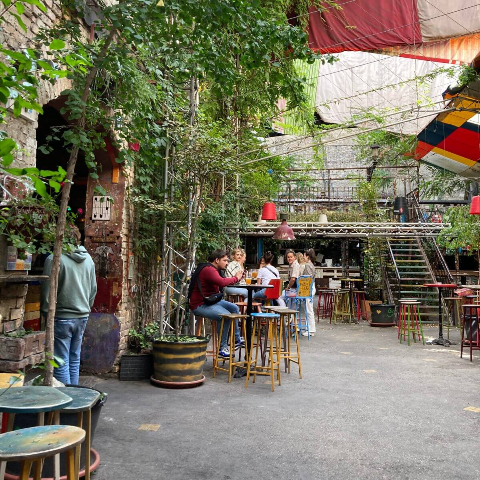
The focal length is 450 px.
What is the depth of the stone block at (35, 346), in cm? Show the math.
Edges: (34, 332), (34, 354)
Real size ≈ 16.3 cm
Apparent size = 354 - 332 = 22 px
Distance = focal length · real size / apparent size = 450 · 16.3 / 22 = 333.4 cm
